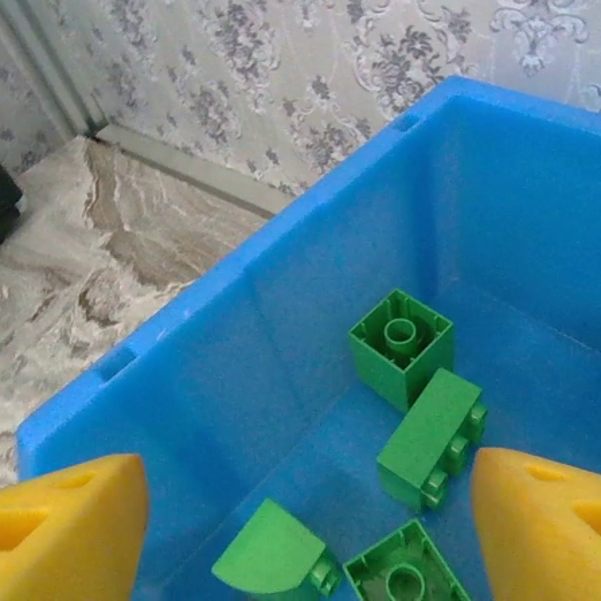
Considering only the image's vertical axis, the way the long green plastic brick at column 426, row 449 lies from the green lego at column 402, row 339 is down.
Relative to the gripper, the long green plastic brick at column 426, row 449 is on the right.
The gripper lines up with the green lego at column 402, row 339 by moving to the right.
